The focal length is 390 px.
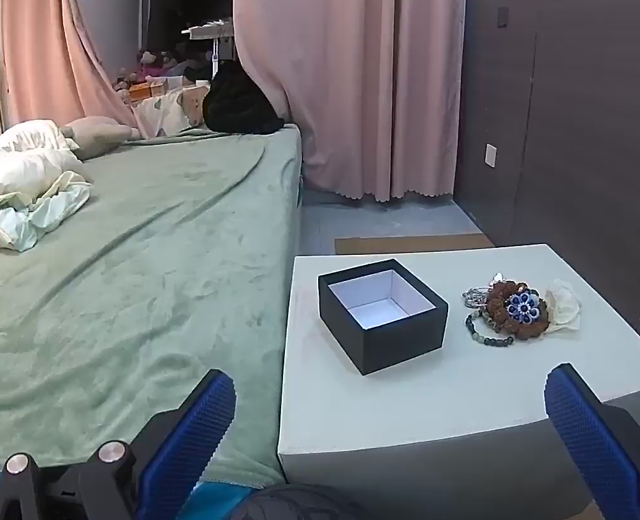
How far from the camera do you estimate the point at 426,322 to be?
392mm

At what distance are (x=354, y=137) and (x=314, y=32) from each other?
22.15 inches

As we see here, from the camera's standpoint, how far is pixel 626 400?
0.303 meters

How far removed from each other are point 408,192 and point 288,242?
145.8cm

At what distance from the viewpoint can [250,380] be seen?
1.287 ft

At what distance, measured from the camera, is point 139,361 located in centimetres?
41.8

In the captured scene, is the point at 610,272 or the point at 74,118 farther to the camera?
the point at 74,118

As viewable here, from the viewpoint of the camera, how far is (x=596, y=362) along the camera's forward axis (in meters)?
0.353

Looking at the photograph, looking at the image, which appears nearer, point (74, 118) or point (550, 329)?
point (550, 329)

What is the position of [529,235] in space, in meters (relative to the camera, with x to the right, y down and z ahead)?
(0.749, -0.089, 1.268)

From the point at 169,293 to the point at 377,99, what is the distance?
1.504 meters

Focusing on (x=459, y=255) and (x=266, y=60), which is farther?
(x=266, y=60)

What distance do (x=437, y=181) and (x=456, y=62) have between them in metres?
0.630

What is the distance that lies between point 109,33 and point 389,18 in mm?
1694

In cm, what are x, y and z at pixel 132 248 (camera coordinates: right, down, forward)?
(-36.2, -2.1, 69.0)

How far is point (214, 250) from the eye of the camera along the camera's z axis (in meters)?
0.669

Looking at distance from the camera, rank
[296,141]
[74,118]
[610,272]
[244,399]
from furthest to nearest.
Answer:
[74,118] > [296,141] > [610,272] > [244,399]

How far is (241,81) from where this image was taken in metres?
1.678

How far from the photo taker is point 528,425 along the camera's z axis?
0.301m

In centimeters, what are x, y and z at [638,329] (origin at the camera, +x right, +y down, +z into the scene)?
(75.7, 17.5, 70.6)

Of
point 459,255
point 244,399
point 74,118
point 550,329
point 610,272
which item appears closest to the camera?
point 244,399

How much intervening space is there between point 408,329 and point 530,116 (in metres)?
1.177

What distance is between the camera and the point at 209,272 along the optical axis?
0.597 meters
